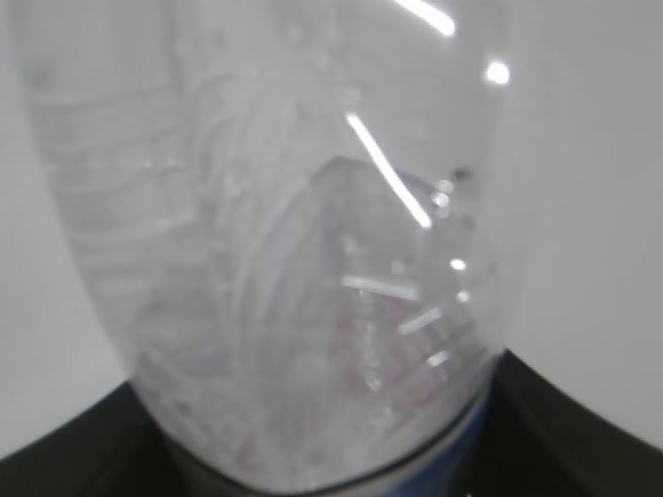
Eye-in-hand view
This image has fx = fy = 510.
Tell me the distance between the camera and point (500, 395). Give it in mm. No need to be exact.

86 mm

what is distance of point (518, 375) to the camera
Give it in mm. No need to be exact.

90 mm

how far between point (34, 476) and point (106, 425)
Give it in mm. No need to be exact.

14 mm

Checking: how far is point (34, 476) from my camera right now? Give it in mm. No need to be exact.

62 mm

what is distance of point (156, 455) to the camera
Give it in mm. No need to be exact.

80 mm

